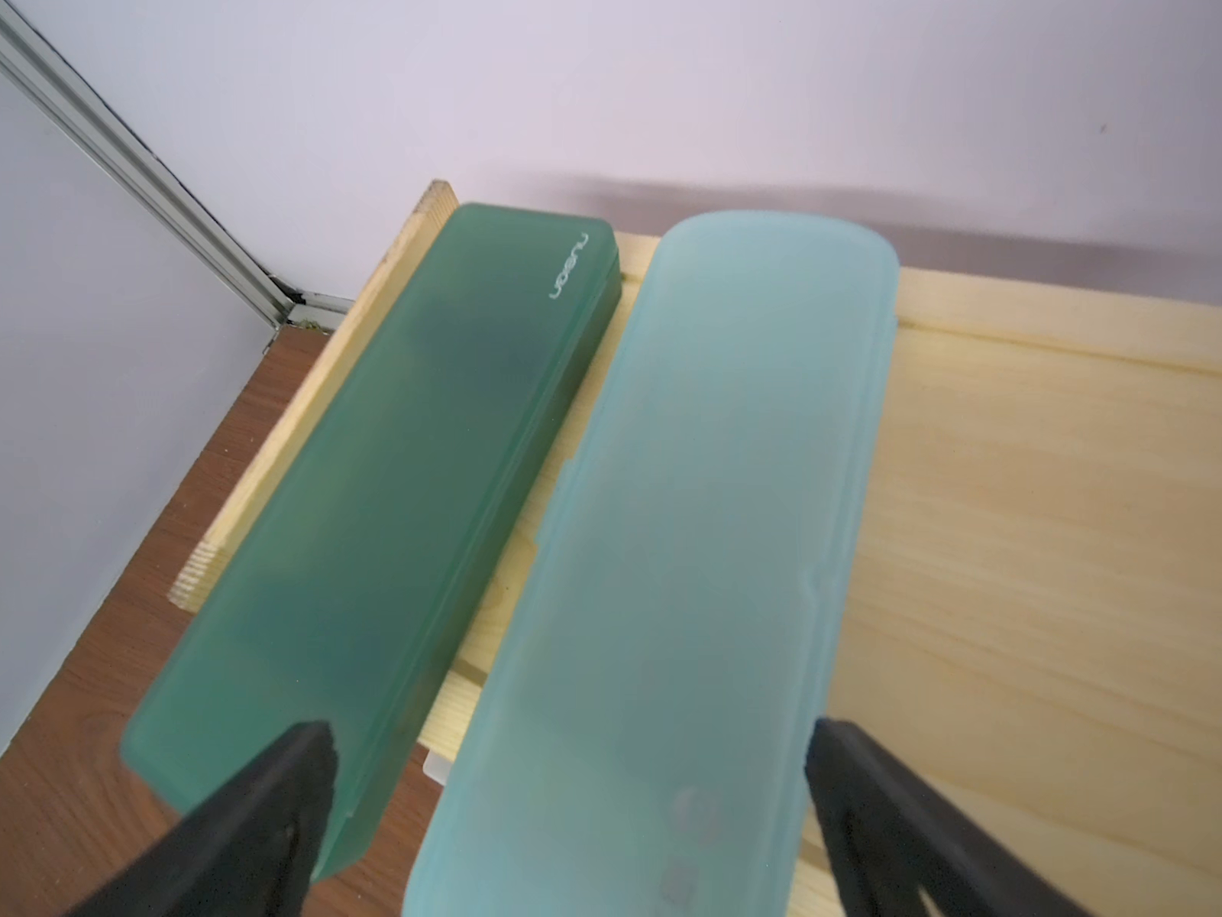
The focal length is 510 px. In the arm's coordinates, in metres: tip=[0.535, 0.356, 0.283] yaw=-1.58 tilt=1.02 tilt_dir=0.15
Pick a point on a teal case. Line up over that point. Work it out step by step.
Teal case: at (626, 797)
Where the gripper would land: (578, 760)
Error right in the image ≈ 0.010 m
Error up in the image ≈ -0.007 m
Image right, in the arm's axes = (cos(yaw), sin(yaw)) = (cos(-1.58), sin(-1.58)) = (-0.009, -1.000)
Image up, in the arm's axes = (-sin(yaw), cos(yaw)) = (1.000, -0.009)
Move = error right · image right + error up · image up = 0.010 · (-0.009, -1.000) + (-0.007) · (1.000, -0.009) = (-0.007, -0.010) m
Goal = tip + move = (0.535, 0.356) + (-0.007, -0.010) = (0.528, 0.346) m
Length of the move = √((-0.007)² + (-0.010)²) = 0.012 m
Lined up to begin with (within 0.02 m)? 0.012 < 0.02, so yes
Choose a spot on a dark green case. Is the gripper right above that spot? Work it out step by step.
Dark green case: at (331, 625)
Where the gripper would land: (578, 760)
Error right in the image ≈ -0.066 m
Error up in the image ≈ 0.030 m
Image right, in the arm's axes = (cos(yaw), sin(yaw)) = (cos(-1.58), sin(-1.58)) = (-0.009, -1.000)
Image up, in the arm's axes = (-sin(yaw), cos(yaw)) = (1.000, -0.009)
Move = error right · image right + error up · image up = -0.066 · (-0.009, -1.000) + 0.030 · (1.000, -0.009) = (0.031, 0.066) m
Goal = tip + move = (0.535, 0.356) + (0.031, 0.066) = (0.566, 0.422) m
Length of the move = √(0.031² + 0.066²) = 0.073 m
Lined up (within 0.02 m)? 0.073 ≥ 0.02, so no
